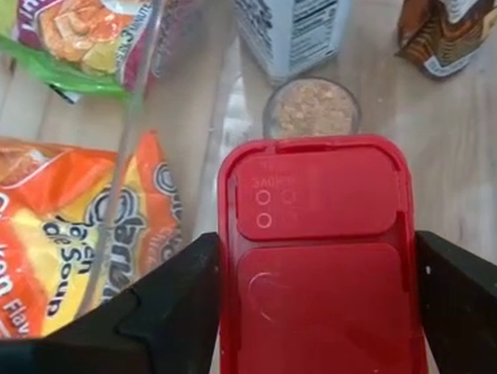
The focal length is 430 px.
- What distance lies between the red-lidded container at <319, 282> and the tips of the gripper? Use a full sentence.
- From the end effector fingertips to the red-lidded container at <319, 282> it is 13 millimetres.
